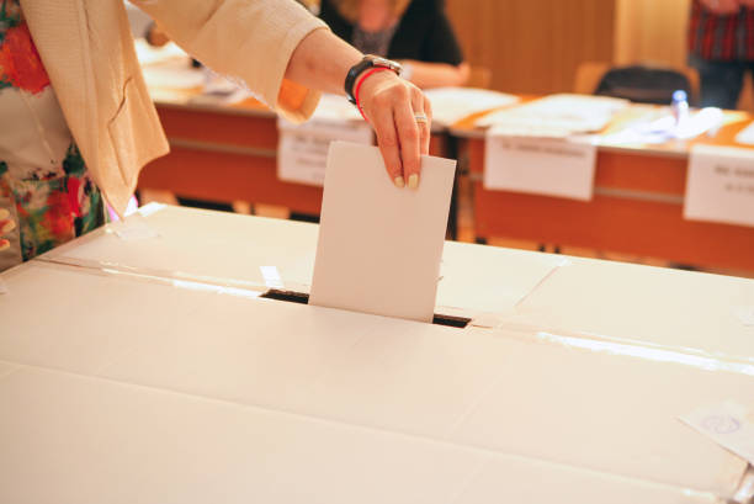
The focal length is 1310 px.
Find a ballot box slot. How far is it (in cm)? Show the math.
Location: (306, 301)
Opposite edges: (264, 293), (468, 323)
Apparent span = sqrt((468 - 264)^2 + (323 - 293)^2) = 206 px
Physical span ≈ 20.8 cm
Distance = focal length * physical span / apparent span = 1310 * 20.8 / 206 = 132.3 cm
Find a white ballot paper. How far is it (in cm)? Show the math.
Location: (381, 235)
Opposite edges: (377, 314), (378, 150)
Apparent span = sqrt((378 - 377)^2 + (314 - 150)^2) = 164 px
Physical span ≈ 15.4 cm
Distance = focal length * physical span / apparent span = 1310 * 15.4 / 164 = 123.0 cm
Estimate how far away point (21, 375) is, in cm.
116.0
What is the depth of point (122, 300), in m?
1.298
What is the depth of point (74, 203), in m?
1.439
